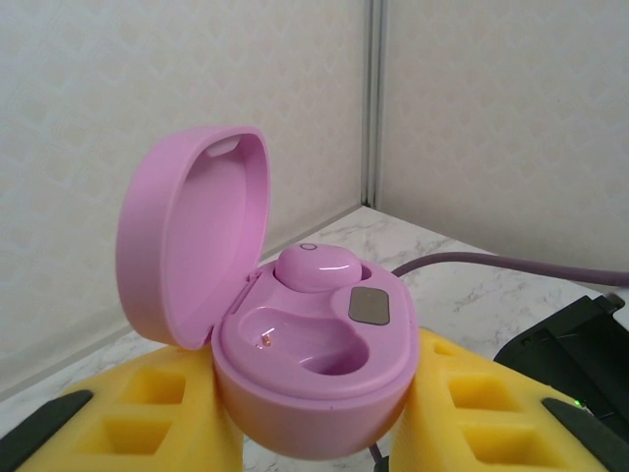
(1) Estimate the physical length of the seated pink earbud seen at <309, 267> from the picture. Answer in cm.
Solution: 2.1
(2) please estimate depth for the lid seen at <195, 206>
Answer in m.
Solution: 0.080
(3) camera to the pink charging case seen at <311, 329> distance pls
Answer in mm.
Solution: 77
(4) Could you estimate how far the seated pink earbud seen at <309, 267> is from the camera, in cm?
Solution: 8.9
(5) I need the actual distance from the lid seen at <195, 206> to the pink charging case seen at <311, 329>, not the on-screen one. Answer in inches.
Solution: 1.4
